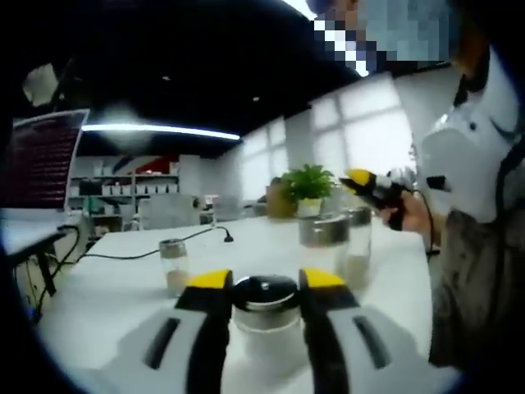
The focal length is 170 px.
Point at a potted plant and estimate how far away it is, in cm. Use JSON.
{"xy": [307, 185], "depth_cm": 106.5}
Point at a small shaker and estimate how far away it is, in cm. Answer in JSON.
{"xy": [174, 256], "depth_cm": 21.7}
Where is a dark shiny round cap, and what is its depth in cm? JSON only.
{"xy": [261, 293], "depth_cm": 9.0}
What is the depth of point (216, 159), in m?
5.729
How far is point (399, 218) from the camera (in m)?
0.280
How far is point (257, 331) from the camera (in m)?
0.081
